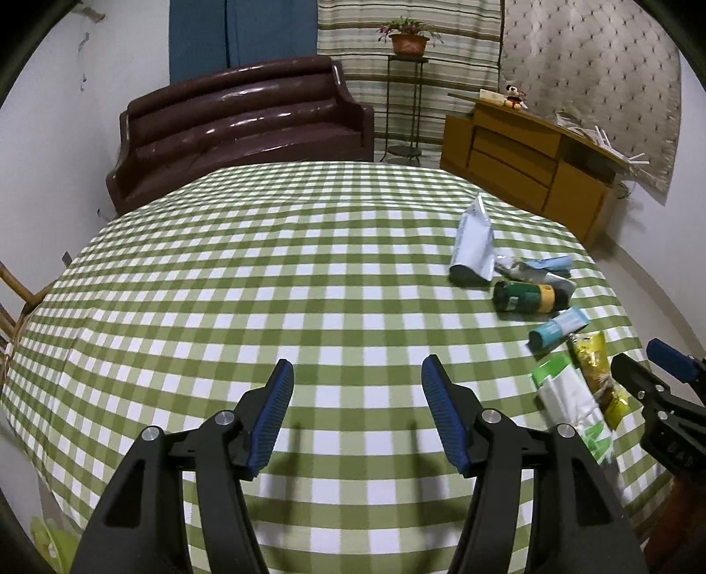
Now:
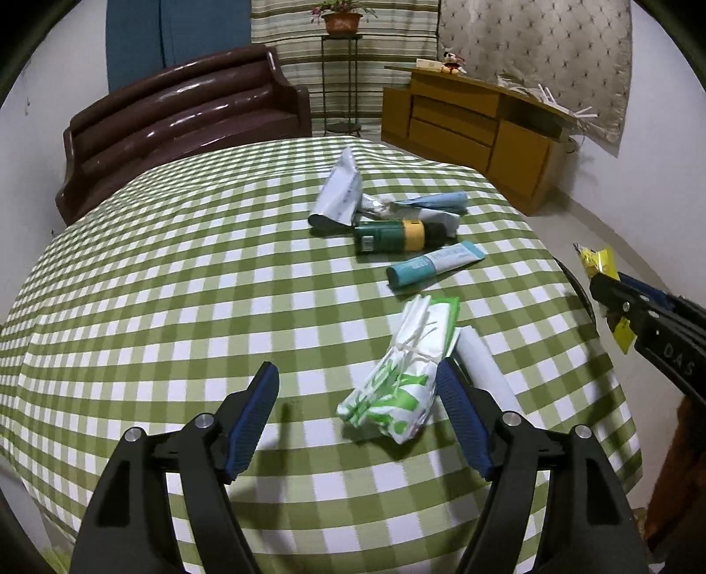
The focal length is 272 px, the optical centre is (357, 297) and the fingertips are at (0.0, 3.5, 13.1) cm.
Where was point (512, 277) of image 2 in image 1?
[608, 342]
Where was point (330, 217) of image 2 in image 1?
[474, 270]
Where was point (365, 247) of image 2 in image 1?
[509, 306]
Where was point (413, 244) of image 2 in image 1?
[545, 308]
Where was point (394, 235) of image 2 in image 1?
[534, 298]
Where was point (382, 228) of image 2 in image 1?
[525, 291]
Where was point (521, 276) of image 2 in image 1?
[613, 341]
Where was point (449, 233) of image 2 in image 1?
[567, 299]
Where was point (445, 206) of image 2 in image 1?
[559, 270]
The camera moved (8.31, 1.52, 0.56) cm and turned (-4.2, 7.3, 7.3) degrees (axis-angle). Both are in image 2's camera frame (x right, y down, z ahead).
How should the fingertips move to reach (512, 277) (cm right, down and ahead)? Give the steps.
Same point in image 1: (608, 342)
Lens distortion: too large to triangulate
Estimated depth ≈ 18.1 cm
Right of the camera ≈ 11.7 cm
Down from the camera ≈ -1.5 cm
From the fingertips = (right, down, depth) - fingertips = (11.7, -1.5, 18.1) - (0.0, 3.5, 13.1) = (11.7, -5.0, 5.0) cm
Between the fingers? no
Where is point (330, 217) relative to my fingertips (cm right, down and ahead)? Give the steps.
Same point in image 1: (474, 270)
Lens distortion: too large to triangulate
Estimated depth ≈ 20.1 cm
Right of the camera ≈ -2.0 cm
Down from the camera ≈ -6.1 cm
From the fingertips = (right, down, depth) - fingertips = (-2.0, -6.1, 20.1) - (0.0, 3.5, 13.1) = (-2.0, -9.6, 7.0) cm
Between the fingers? no
